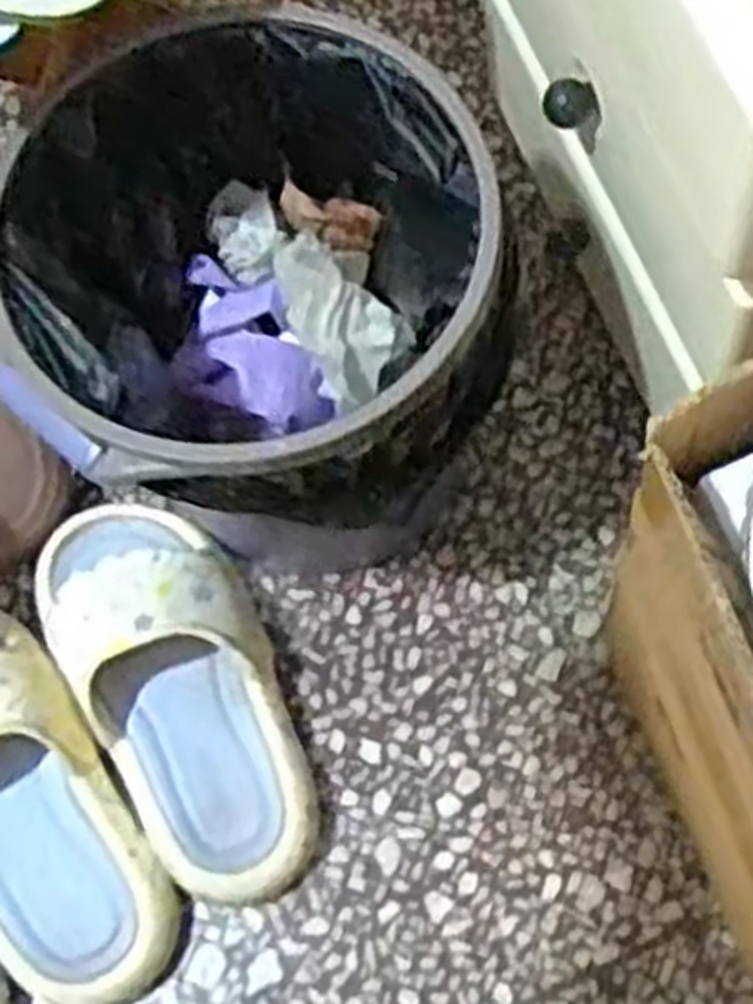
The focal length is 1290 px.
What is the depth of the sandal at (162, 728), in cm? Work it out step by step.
Edges: (86, 510), (289, 889)
True size ≈ 23.9 cm
Size in the image = √((289 - 86)² + (889 - 510)²) = 430 px
Depth = focal length × true size / size in the image = 1290 × 23.9 / 430 = 71.7 cm
